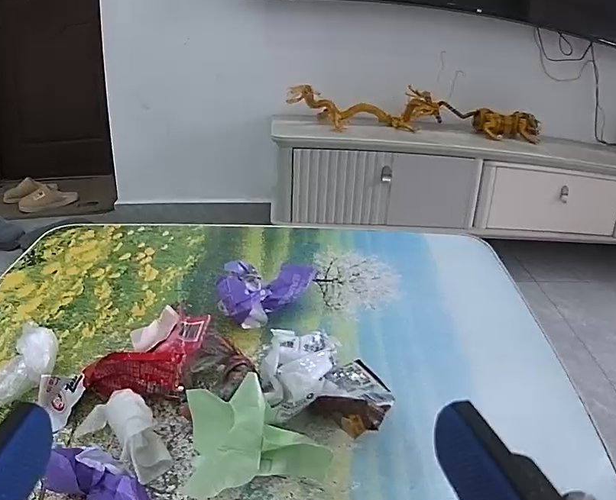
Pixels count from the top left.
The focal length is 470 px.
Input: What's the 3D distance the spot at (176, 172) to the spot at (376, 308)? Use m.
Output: approx 1.358 m
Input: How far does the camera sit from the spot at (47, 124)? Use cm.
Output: I'd say 211.8 cm.
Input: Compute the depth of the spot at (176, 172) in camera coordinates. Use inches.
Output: I'd estimate 64.7 in.
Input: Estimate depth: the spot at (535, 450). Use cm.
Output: Around 28.6 cm.
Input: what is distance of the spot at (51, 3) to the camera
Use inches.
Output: About 72.4 in from the camera.
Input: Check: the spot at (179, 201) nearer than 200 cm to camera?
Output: yes
